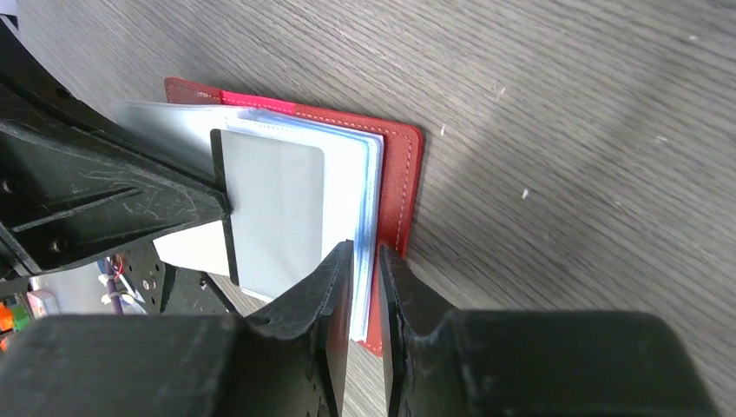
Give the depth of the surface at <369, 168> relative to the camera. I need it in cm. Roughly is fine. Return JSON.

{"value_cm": 14}

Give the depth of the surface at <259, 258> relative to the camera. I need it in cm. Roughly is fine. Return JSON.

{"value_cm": 19}

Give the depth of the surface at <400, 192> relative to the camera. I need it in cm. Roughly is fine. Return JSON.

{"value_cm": 14}

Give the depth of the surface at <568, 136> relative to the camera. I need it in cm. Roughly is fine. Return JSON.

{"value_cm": 11}

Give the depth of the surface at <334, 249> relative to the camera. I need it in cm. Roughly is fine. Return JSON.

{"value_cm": 14}

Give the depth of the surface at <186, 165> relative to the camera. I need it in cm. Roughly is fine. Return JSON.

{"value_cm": 17}

